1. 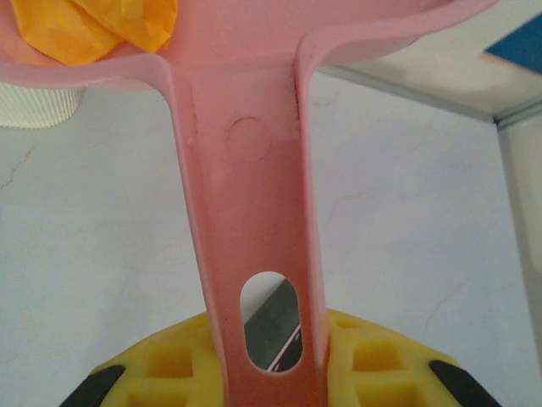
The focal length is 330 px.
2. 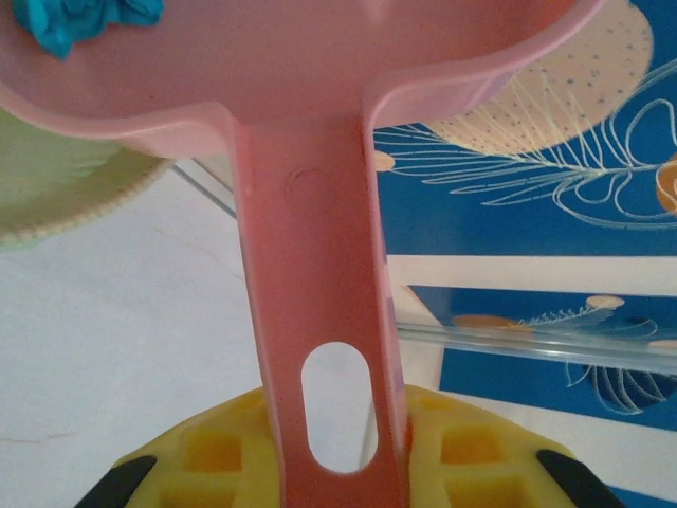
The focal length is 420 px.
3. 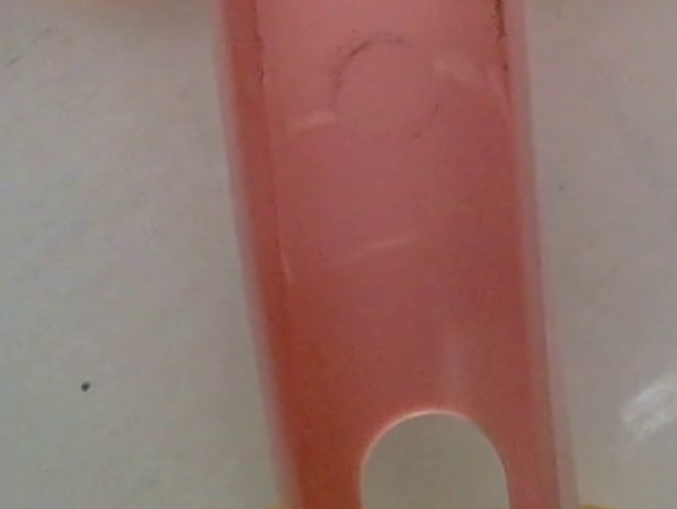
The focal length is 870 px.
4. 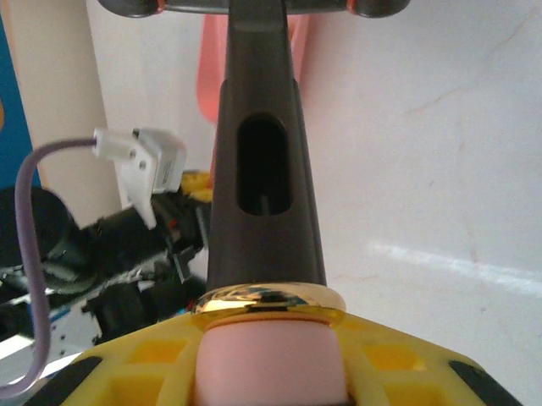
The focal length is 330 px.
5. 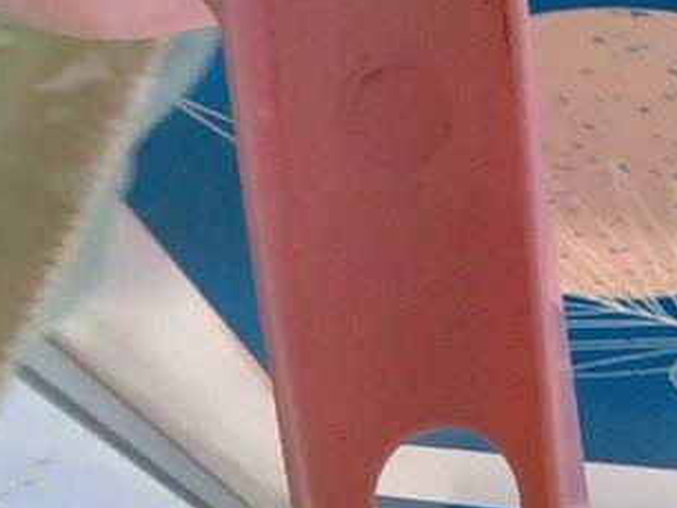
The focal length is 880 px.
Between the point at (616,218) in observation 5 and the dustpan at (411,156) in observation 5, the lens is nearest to the dustpan at (411,156) in observation 5.
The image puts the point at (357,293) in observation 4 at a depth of 297 millimeters.
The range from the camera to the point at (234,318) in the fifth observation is 506 millimeters.
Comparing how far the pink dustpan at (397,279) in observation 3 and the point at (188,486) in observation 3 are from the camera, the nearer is the pink dustpan at (397,279) in observation 3.
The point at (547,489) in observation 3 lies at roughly 72 millimeters from the camera.
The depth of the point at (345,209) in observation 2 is 78 millimeters.
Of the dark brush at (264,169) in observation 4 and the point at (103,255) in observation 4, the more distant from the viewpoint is the point at (103,255) in observation 4.
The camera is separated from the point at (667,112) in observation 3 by 106 millimeters.
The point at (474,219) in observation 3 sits 77 millimeters from the camera.
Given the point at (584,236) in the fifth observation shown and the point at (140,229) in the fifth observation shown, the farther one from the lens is the point at (140,229) in the fifth observation shown.
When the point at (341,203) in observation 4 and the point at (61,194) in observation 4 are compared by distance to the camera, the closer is the point at (341,203) in observation 4.
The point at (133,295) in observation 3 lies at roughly 116 millimeters from the camera.
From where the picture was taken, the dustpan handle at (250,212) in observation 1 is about 76 millimeters away.
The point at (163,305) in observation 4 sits 502 millimeters from the camera.
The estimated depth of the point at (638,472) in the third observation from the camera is 114 millimeters.
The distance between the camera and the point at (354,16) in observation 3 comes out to 79 millimeters.
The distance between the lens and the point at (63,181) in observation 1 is 396 millimeters.
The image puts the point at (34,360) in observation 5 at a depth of 560 millimeters.
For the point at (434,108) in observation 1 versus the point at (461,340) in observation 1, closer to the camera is the point at (461,340) in observation 1.
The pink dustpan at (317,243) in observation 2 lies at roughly 78 millimeters from the camera.
